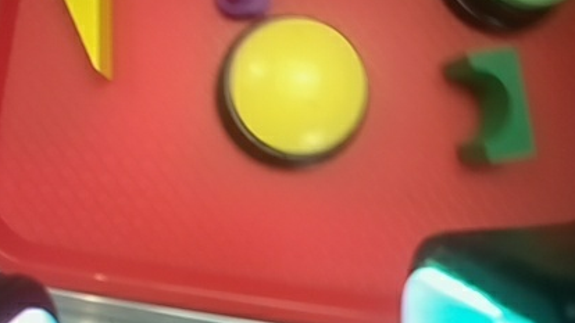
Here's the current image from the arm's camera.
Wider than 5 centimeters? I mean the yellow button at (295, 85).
Yes
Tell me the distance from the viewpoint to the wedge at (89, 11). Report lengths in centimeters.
Close to 24 centimeters.
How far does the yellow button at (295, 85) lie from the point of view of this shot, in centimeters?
24 centimeters or so.
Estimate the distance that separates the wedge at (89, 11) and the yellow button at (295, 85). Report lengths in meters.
Estimated: 0.12 meters.
